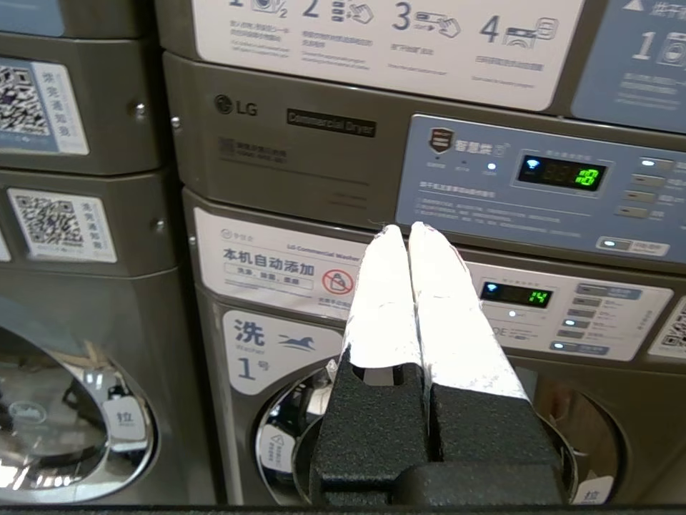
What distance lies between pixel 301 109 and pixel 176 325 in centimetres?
37.5

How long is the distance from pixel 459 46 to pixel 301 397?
17.90 inches

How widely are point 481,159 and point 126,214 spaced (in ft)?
1.236

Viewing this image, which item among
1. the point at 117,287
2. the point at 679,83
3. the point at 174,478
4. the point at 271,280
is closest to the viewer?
the point at 679,83

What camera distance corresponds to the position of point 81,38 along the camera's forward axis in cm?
41.2

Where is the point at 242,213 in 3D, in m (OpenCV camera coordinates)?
(-0.097, -0.043, 0.461)

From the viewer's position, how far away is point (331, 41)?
13.78 inches

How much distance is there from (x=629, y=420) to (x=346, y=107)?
513mm

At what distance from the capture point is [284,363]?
1.880 ft

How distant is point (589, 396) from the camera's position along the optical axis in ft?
1.754

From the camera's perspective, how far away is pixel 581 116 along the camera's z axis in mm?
350

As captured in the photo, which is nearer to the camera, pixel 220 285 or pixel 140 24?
pixel 140 24

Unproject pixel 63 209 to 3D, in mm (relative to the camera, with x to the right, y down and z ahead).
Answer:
(-296, -51, 511)

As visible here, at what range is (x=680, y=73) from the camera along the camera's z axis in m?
0.323

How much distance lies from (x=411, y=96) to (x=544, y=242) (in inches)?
7.12

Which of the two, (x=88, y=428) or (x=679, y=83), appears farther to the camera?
(x=88, y=428)

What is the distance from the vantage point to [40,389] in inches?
27.84

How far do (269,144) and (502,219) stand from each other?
0.216m

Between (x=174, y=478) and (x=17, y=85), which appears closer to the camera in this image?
(x=17, y=85)

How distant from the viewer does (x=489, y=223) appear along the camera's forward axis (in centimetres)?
41.4

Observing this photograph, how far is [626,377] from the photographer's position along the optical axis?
51.0 centimetres

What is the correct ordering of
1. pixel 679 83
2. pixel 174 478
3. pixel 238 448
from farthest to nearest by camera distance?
pixel 174 478 → pixel 238 448 → pixel 679 83

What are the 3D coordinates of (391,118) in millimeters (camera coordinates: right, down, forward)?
(39, -112, 374)
